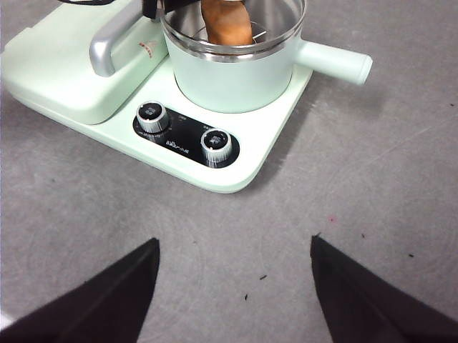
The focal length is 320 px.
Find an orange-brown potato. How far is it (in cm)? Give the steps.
Pixel: (225, 23)
Edge pixels: (205, 22), (250, 22)
Size in the image = 250 - 205 = 45 px
Real size ≈ 5.0 cm
Distance = focal length * real size / size in the image = 320 * 5.0 / 45 = 35.6 cm
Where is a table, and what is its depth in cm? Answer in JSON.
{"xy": [373, 207], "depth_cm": 38.5}
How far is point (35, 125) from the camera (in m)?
0.452
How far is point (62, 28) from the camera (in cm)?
41.8
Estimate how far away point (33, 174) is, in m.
0.414
